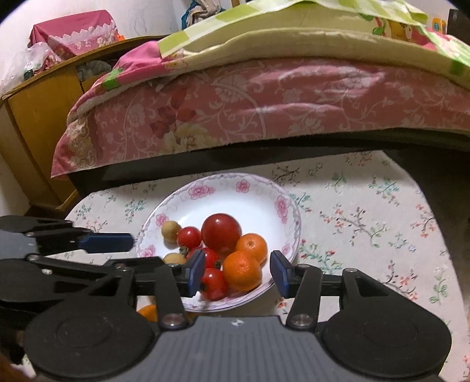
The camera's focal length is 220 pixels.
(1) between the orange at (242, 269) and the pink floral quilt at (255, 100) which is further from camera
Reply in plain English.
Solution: The farther one is the pink floral quilt.
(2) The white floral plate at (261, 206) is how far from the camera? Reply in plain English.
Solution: I'd estimate 26.4 centimeters.
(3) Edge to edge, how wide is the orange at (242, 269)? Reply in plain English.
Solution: The orange at (242, 269): about 3.1 centimeters.
